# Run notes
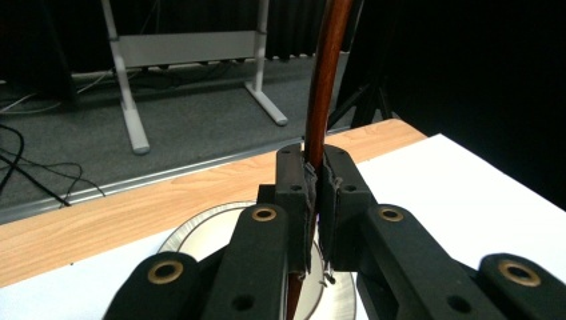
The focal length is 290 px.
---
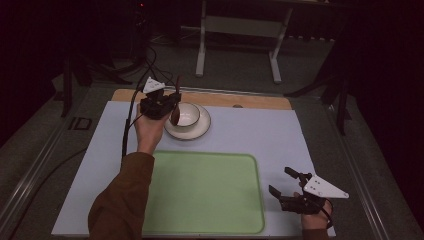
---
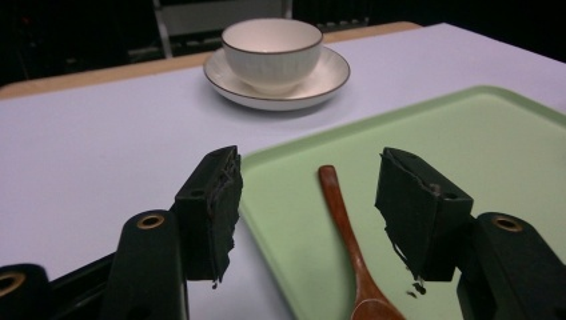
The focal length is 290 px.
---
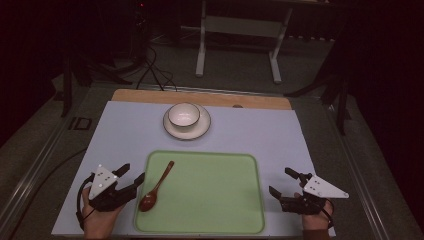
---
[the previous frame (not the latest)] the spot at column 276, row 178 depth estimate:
0.253m
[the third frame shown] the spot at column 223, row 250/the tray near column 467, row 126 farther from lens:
the tray near column 467, row 126
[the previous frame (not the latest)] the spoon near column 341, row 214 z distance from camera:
0.218m
